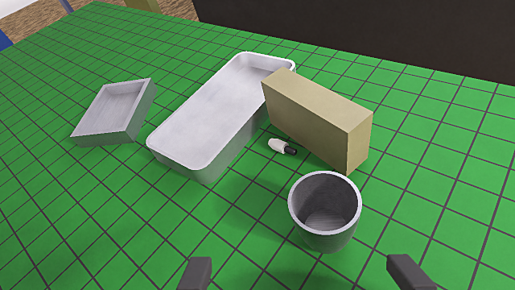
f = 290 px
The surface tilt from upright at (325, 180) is 3 degrees.
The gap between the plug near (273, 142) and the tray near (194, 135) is 0.029 metres.
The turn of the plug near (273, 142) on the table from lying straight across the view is 38 degrees.
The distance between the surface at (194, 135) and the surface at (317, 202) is 0.187 metres.
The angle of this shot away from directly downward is 43 degrees.
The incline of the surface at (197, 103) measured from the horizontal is 90 degrees.
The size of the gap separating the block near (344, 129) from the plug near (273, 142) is 0.012 metres.
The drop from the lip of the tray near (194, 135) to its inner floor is 0.024 metres.
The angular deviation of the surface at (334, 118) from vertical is 90 degrees.
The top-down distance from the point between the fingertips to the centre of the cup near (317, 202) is 0.074 metres.
